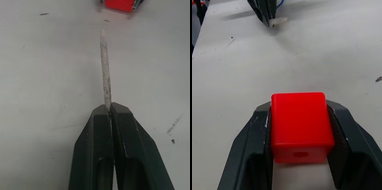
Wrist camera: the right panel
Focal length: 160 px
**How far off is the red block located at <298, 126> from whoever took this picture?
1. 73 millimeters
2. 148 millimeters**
1

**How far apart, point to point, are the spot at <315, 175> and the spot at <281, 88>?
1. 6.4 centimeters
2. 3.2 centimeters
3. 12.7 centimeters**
1

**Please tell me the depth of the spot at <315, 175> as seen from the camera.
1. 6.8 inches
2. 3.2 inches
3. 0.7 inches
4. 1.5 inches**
2

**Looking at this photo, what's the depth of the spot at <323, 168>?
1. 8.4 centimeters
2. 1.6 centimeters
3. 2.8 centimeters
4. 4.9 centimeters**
1

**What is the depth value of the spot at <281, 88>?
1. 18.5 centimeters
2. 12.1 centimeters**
2

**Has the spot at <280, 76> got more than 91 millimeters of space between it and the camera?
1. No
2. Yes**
2

